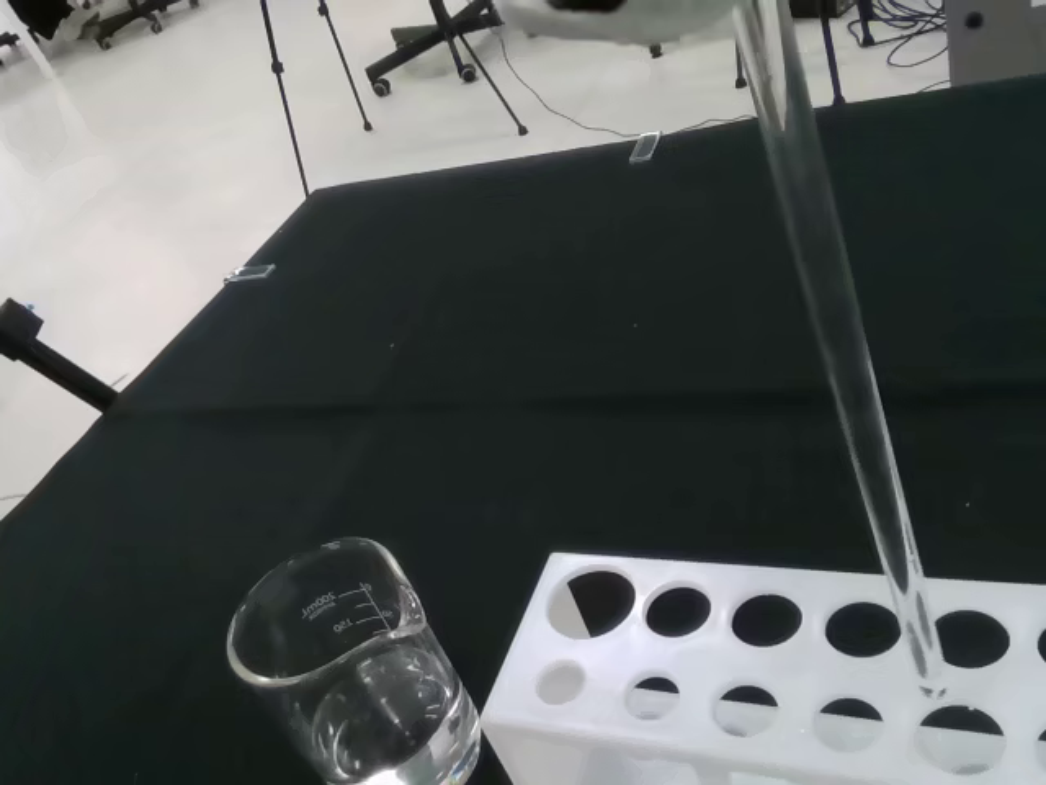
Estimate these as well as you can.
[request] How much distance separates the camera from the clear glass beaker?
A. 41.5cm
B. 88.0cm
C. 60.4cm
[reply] A
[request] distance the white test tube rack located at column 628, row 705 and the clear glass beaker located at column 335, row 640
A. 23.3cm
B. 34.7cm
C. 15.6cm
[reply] C
